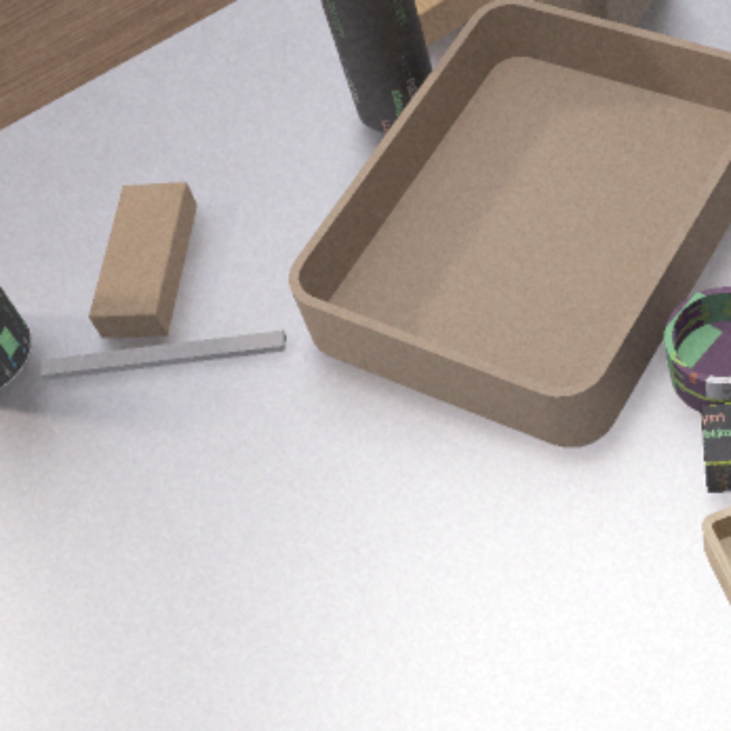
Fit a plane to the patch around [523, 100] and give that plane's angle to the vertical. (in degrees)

About 90°.

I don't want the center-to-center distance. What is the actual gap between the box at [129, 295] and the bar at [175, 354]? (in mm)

About 10 millimetres.

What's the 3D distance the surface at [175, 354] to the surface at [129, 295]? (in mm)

About 46 millimetres.

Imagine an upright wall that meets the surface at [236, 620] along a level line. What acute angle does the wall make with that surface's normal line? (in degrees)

About 0°.

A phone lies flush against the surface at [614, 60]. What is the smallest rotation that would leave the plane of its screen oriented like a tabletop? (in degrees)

About 90°.

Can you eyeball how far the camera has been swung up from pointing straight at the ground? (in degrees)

About 37°.

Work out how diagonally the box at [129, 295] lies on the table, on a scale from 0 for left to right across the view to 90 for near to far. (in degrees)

About 83°.

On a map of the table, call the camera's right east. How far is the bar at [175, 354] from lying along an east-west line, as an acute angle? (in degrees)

About 1°.

